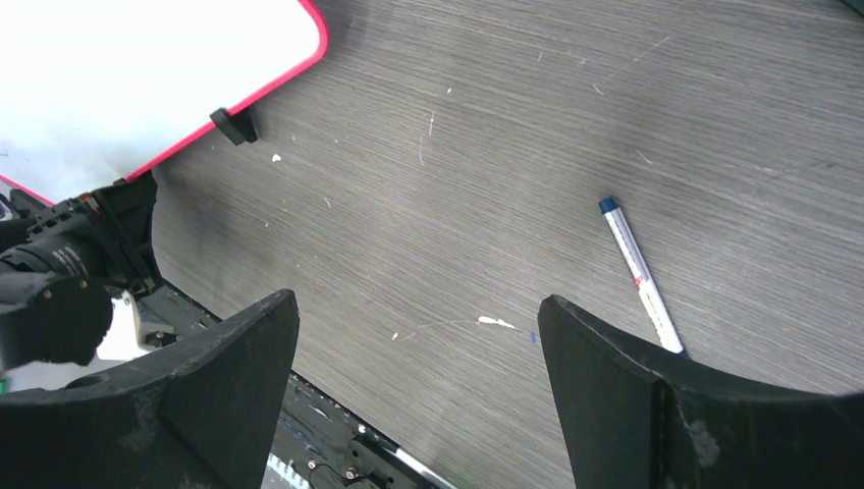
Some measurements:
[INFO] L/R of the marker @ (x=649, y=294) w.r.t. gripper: Right.
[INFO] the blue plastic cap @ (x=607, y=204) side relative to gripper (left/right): Right.
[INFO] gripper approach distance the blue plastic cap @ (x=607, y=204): 11 centimetres.
